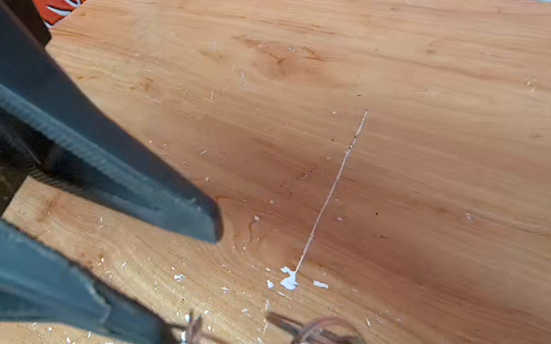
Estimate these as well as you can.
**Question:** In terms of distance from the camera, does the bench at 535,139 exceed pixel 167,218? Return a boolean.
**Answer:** true

